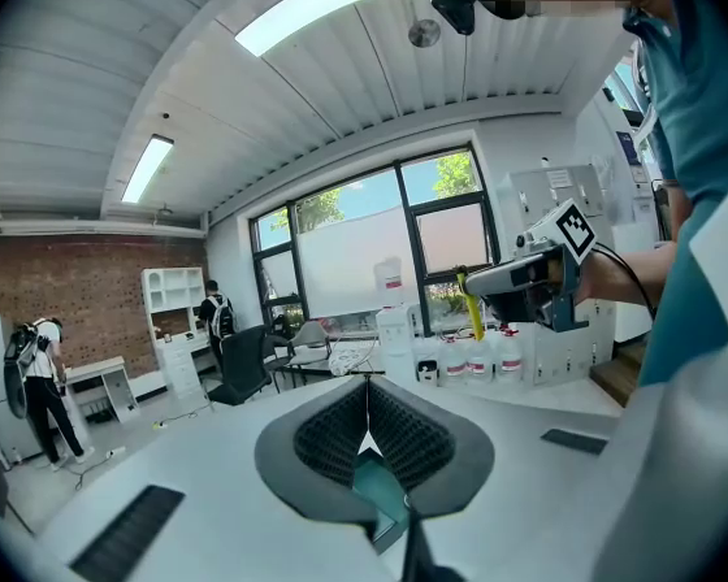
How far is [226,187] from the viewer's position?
2.62m

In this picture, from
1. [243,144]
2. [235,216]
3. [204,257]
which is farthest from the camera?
[204,257]

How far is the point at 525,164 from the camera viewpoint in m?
1.65

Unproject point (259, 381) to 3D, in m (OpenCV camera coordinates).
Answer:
(-1.026, 0.903, 1.722)

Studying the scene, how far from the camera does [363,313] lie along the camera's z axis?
3021 millimetres

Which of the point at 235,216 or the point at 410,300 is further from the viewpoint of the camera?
the point at 235,216

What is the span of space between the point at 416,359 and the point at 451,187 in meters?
2.25

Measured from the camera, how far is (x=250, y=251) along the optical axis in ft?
11.16

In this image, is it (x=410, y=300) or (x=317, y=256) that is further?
(x=317, y=256)

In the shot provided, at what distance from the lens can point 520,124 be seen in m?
1.53

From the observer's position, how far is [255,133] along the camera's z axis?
169.1 cm

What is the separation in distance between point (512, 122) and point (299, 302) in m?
4.10

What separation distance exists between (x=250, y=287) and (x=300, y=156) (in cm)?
244.2

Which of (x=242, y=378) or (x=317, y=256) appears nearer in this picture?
(x=242, y=378)

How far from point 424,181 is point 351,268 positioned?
1.63 metres

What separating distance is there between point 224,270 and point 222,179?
70.21 inches

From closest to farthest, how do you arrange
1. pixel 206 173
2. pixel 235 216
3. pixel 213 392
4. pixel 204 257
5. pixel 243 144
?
1. pixel 213 392
2. pixel 243 144
3. pixel 206 173
4. pixel 235 216
5. pixel 204 257

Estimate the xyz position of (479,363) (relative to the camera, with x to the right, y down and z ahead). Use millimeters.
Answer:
(1217, 784, 1857)

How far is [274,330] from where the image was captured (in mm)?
3325

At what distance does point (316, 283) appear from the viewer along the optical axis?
3151 millimetres

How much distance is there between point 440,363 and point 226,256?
404.8 centimetres

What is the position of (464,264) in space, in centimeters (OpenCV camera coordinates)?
(134.1, -34.4, 241.3)

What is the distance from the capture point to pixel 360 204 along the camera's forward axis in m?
2.70
